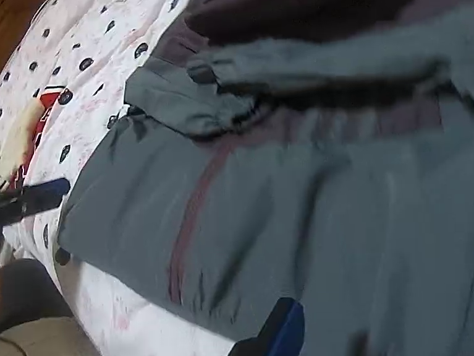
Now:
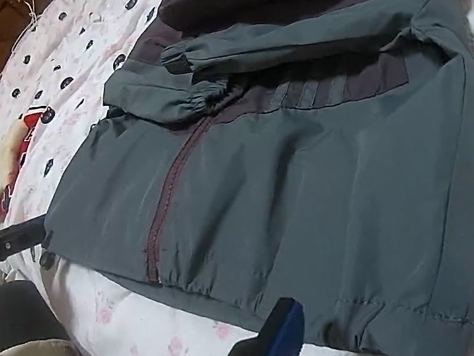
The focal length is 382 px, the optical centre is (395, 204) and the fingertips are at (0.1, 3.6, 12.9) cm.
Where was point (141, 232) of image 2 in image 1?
[163, 248]
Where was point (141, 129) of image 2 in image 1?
[164, 137]
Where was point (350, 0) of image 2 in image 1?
[385, 25]
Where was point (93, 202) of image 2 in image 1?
[112, 207]
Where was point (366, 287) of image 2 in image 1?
[391, 344]
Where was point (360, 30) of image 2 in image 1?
[395, 68]
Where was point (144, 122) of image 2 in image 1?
[167, 130]
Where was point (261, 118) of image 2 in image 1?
[289, 149]
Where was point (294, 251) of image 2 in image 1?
[319, 293]
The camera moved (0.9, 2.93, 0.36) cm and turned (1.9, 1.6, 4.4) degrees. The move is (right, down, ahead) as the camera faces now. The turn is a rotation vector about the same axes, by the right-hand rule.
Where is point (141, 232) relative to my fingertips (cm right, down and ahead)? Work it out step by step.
Match in image 1: (163, 248)
Lens distortion: too large to triangulate
Estimated depth ~ 19.7 cm
Right of the camera ~ -15.7 cm
Down from the camera ~ 1.7 cm
Offset = (right, down, depth) - fingertips = (-15.7, 1.7, 19.7) - (0.1, 3.6, 12.9) = (-15.8, -1.9, 6.8) cm
If I closed now, would that point be between the fingertips? no
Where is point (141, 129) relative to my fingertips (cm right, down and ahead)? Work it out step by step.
Match in image 1: (164, 137)
Lens distortion: too large to triangulate
Estimated depth ~ 25.1 cm
Right of the camera ~ -20.2 cm
Down from the camera ~ -6.0 cm
Offset = (right, down, depth) - fingertips = (-20.2, -6.0, 25.1) - (0.1, 3.6, 12.9) = (-20.3, -9.6, 12.2) cm
If I closed now, would that point be between the fingertips? no
